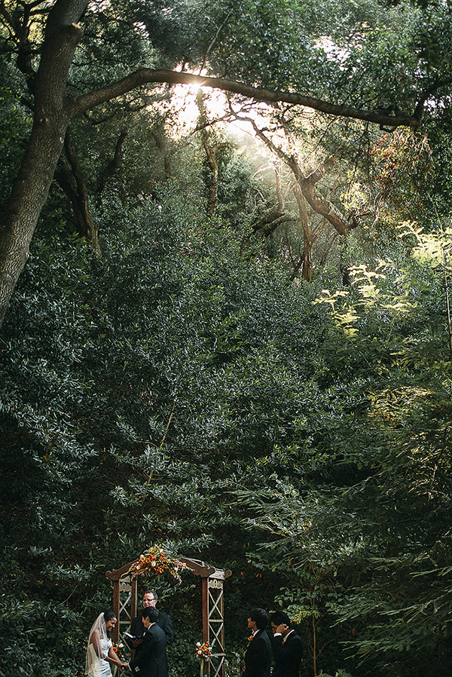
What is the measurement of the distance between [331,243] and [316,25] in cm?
811

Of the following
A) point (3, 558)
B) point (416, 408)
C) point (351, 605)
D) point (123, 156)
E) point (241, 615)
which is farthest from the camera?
point (123, 156)

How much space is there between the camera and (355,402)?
9602mm

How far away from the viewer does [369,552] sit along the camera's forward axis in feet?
15.9

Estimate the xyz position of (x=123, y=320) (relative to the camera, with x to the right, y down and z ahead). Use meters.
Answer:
(-1.65, -0.29, 9.16)

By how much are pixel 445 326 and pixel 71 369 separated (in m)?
5.48

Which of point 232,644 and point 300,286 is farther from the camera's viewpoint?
point 300,286

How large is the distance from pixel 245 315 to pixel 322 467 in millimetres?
3186

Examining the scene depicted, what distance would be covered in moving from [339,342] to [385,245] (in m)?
6.81

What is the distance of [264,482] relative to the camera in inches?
342

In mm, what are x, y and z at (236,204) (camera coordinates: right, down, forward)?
(342, -4183, 17719)

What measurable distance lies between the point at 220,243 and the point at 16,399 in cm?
706

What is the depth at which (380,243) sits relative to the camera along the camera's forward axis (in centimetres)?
1223

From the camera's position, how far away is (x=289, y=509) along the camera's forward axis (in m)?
6.02

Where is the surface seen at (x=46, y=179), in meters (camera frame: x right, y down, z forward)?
(-2.15, -1.90, 6.79)

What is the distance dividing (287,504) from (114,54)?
32.7 feet

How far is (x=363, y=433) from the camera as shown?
661cm

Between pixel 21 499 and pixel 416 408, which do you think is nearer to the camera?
pixel 416 408

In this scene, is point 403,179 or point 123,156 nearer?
point 403,179

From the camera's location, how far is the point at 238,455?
9.88m

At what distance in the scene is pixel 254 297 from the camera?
11.9m

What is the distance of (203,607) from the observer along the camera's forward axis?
6875 mm

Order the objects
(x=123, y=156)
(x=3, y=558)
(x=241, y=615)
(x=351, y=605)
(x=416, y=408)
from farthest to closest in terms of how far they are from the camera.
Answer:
(x=123, y=156) → (x=241, y=615) → (x=3, y=558) → (x=416, y=408) → (x=351, y=605)
